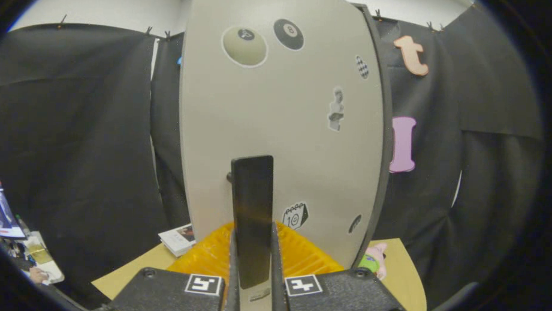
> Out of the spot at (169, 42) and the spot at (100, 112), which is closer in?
spot at (100, 112)
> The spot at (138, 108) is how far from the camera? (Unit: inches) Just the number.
39.9
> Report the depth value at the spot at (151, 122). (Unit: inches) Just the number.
43.1
